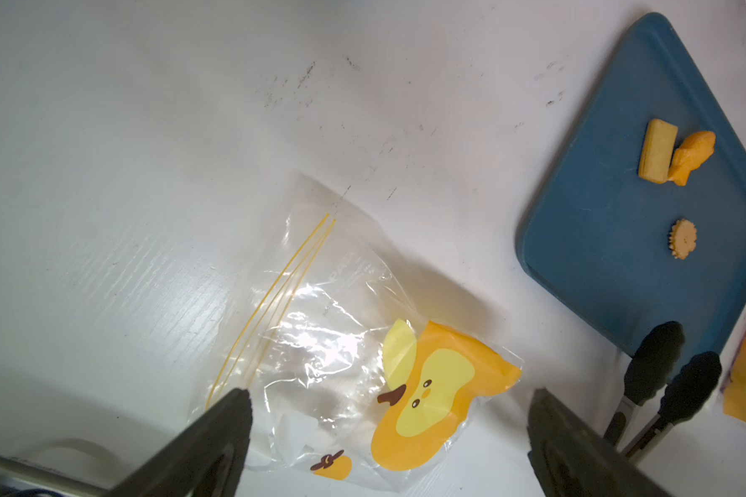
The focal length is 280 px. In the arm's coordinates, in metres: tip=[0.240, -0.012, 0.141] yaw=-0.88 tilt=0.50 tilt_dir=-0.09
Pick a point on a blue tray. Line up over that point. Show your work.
Blue tray: at (599, 264)
Where the gripper would land: (330, 294)
Offset right in the image ≈ 0.277 m
Offset up in the image ≈ 0.005 m
Image right, in the arm's axes = (cos(yaw), sin(yaw)) = (cos(-0.88), sin(-0.88)) = (0.637, -0.771)
Image up, in the arm's axes = (-sin(yaw), cos(yaw)) = (0.771, 0.637)
Move = offset right · image right + offset up · image up = 0.277 · (0.637, -0.771) + 0.005 · (0.771, 0.637) = (0.180, -0.210) m
New position = tip + move = (0.240, -0.012) + (0.180, -0.210) = (0.420, -0.222) m
Distance to move = √(0.180² + (-0.210)²) = 0.277 m
Lined up before moving (within 0.02 m)? 0.277 ≥ 0.02, so no
